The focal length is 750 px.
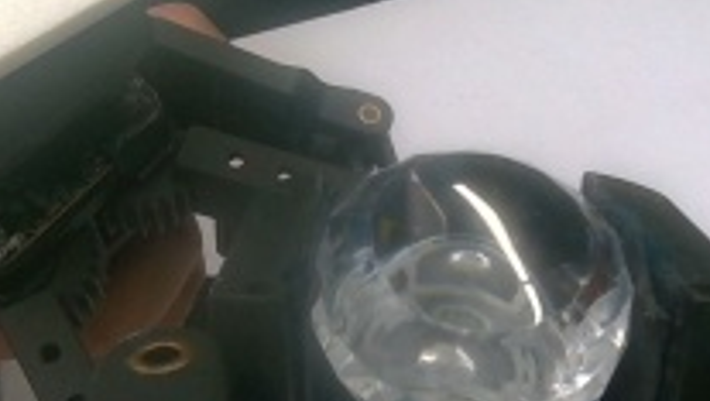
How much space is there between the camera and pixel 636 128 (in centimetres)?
35.8

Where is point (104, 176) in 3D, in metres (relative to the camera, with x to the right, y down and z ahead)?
(-0.043, -0.004, 0.132)

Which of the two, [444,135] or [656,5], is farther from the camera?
[656,5]

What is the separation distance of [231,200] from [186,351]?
80 millimetres

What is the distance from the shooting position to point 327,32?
460mm

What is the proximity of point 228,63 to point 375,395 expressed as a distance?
9.2 cm

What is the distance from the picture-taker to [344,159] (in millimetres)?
161

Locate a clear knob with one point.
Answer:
(468, 293)

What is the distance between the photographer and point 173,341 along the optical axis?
7.7 centimetres

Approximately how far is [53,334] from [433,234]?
0.073 meters

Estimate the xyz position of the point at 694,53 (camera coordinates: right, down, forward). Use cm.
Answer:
(18.8, -8.2, 40.4)

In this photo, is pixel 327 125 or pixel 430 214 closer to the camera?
pixel 430 214

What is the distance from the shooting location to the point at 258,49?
452 millimetres

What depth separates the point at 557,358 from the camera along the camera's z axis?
0.079 m

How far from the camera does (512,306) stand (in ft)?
0.268

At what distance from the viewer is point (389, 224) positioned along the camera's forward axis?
8.9 cm

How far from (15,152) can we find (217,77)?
0.043 m

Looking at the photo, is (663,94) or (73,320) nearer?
(73,320)
